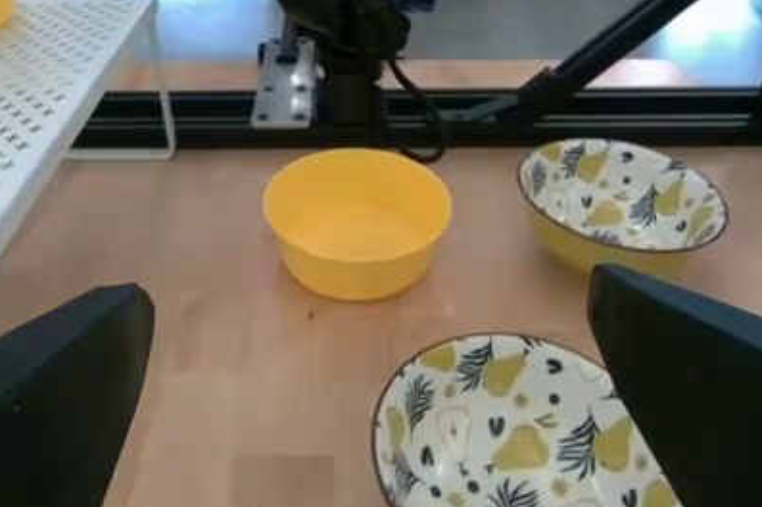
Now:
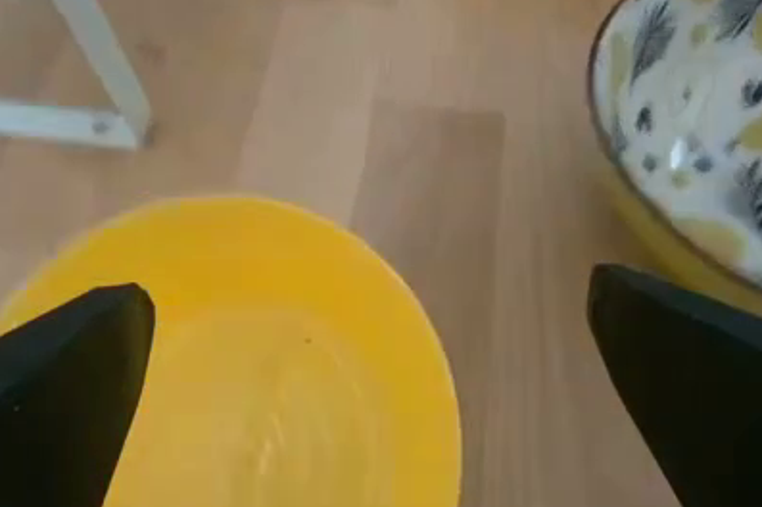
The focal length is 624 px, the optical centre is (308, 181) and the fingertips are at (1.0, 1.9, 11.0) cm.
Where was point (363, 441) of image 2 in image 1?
out of view
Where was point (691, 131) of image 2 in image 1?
[460, 461]
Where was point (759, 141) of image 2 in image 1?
[506, 462]
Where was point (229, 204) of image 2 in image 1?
out of view
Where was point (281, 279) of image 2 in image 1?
out of view
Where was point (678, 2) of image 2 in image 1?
[431, 373]
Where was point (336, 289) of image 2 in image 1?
out of view
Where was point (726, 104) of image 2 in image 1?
[481, 435]
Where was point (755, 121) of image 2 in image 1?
[501, 447]
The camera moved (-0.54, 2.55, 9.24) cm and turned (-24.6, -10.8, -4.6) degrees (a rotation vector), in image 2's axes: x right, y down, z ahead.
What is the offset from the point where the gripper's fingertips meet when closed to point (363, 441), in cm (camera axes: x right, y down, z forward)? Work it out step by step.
Match in image 1: out of view, so can't triangulate
Estimated depth ≈ 17.5 cm
Right of the camera = (x - centre x) · depth / focal length = (363 - 308) · 17.5 / 624 = 1.5 cm
Down from the camera = (y - centre y) · depth / focal length = (441 - 181) · 17.5 / 624 = 7.3 cm
From the fingertips = (right, down, depth) - fingertips = (1.5, 7.3, 17.5) - (1.0, 1.9, 11.0) = (0.5, 5.4, 6.5) cm
Between the fingers? no
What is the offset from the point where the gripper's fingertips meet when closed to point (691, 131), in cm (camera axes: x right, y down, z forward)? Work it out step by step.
Match in image 1: (460, 461)
Lens distortion: small
Without the rotation = (460, 461) rotated by (24.6, 10.8, 4.6) degrees = (560, 199)
Disparity in x = 560 - 691 = -131 px
Pixels from centre = 560 - 308 = 252 px
Depth = (focal length · move right - pixels from centre · move ahead) / disparity = (624 · (-0.54) - 252 · 9.24) / (-131) = (-336.96 - 2328.48) / (-131) = -2665.44 / (-131) = 20.3 cm
Right of the camera ≈ 12.6 cm
Down from the camera ≈ -1.7 cm
From the fingertips = (right, down, depth) - fingertips = (12.6, -1.7, 20.3) - (1.0, 1.9, 11.0) = (11.6, -3.6, 9.3) cm
Between the fingers? no
